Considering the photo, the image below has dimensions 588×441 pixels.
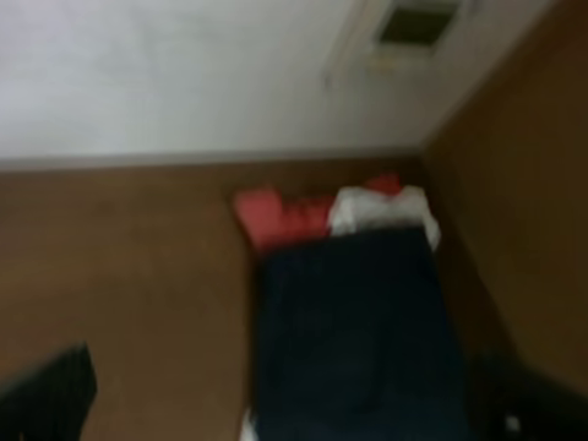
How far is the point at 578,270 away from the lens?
451mm

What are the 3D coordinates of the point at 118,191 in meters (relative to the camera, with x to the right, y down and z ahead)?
(-0.205, -0.034, 0.453)

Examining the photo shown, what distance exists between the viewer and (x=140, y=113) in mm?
422

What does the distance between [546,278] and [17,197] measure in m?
0.609

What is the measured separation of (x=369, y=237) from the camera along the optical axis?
0.476 meters

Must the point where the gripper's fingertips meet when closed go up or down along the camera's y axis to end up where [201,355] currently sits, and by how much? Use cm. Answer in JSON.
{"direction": "down", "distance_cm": 10.1}

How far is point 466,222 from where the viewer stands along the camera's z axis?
580mm

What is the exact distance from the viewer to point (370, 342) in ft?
1.392

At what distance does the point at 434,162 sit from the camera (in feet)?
2.059

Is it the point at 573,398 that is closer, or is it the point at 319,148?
the point at 573,398

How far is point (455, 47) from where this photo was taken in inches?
18.45

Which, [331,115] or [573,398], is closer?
[573,398]

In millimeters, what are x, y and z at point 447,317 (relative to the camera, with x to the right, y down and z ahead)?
(177, 112, 464)

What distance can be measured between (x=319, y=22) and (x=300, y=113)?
123 mm

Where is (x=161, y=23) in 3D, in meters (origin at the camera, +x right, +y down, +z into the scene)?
(-0.117, -0.173, 0.342)

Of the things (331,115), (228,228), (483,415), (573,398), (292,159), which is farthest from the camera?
(292,159)

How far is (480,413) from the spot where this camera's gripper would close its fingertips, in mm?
47

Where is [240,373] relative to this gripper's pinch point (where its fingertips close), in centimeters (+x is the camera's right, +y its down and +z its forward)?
(-5.0, 11.9, 30.3)

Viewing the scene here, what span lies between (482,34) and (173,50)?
348mm

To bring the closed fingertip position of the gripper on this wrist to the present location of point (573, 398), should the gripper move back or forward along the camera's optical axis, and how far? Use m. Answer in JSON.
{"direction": "back", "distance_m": 0.027}

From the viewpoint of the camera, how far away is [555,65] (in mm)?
455

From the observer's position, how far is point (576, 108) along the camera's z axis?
44.1 cm

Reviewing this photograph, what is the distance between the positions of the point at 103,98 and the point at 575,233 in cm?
52.7

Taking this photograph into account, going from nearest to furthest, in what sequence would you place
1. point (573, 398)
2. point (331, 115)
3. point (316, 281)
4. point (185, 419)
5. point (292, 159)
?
point (573, 398), point (185, 419), point (316, 281), point (331, 115), point (292, 159)

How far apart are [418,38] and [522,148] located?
19.6cm

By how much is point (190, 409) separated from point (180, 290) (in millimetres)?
117

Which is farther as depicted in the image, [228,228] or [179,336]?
[228,228]
